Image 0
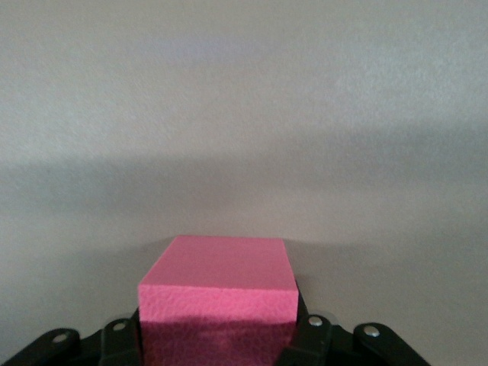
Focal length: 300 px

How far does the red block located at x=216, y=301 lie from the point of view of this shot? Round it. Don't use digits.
Eleven centimetres
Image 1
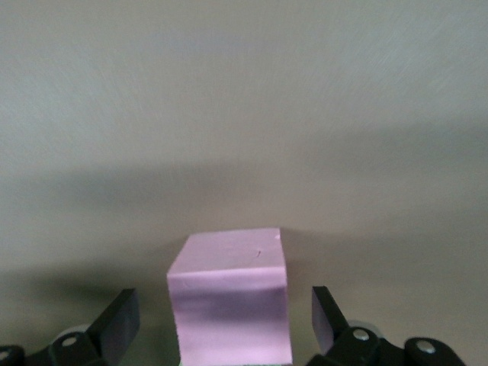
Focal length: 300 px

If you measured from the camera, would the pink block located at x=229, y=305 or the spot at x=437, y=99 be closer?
The pink block located at x=229, y=305
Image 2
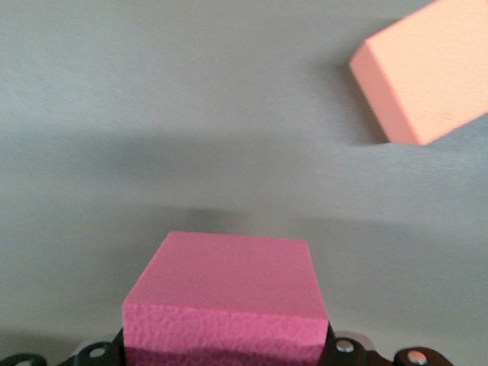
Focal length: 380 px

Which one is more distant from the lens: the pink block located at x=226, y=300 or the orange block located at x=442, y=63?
The orange block
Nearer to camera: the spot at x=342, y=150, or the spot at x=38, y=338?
The spot at x=342, y=150
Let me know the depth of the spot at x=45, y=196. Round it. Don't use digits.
Twenty-eight centimetres
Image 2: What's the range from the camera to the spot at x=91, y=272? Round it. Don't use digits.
Twenty-eight centimetres
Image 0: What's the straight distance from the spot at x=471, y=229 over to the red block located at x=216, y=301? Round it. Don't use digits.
Fifteen centimetres
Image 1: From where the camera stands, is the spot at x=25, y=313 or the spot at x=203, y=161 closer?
The spot at x=203, y=161
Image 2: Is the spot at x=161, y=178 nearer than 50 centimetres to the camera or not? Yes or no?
Yes
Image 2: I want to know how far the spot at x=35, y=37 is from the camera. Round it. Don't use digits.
Twenty-six centimetres
